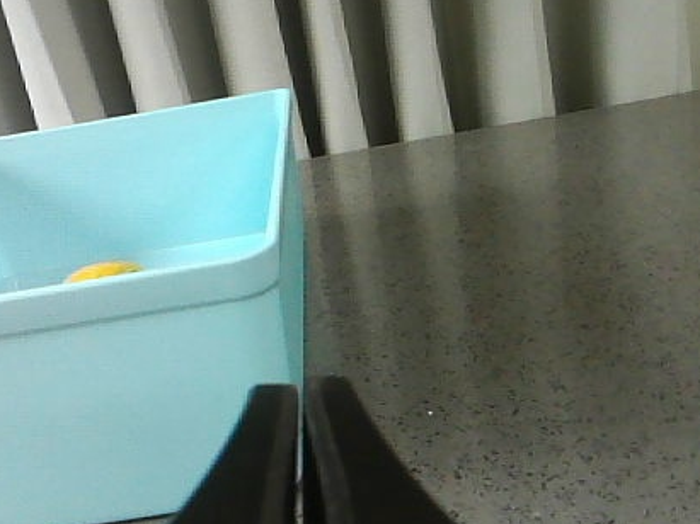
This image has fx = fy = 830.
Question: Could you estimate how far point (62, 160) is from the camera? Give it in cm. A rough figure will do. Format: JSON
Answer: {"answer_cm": 57}

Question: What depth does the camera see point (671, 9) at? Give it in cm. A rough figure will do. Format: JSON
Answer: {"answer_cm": 70}

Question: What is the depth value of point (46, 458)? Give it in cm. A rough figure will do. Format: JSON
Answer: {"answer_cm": 30}

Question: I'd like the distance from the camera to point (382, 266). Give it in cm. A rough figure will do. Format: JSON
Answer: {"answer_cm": 51}

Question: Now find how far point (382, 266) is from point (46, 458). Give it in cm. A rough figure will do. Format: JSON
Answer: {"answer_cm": 25}

